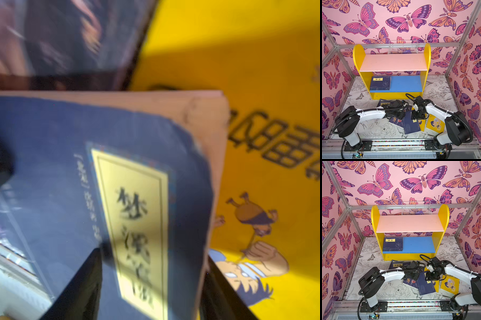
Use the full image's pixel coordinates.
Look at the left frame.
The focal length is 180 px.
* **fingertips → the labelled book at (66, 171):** 58 mm
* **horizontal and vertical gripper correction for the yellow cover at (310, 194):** 65 mm right, 43 mm up
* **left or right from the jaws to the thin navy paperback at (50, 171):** left
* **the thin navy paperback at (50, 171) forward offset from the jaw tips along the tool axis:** 11 mm
